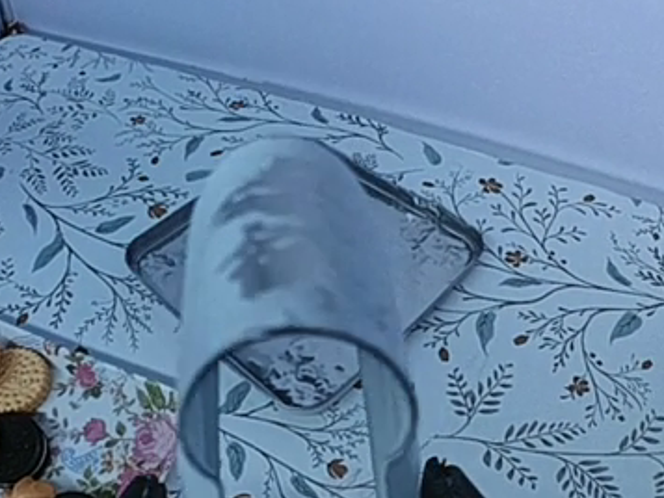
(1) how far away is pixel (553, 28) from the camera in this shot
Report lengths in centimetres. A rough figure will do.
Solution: 44 cm
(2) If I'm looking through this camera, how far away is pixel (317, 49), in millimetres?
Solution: 552 mm
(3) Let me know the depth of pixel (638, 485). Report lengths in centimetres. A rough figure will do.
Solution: 31 cm
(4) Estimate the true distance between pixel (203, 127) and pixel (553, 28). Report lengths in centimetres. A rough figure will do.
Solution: 30 cm
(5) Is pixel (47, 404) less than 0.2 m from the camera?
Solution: no
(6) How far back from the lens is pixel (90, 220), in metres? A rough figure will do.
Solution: 0.46 m
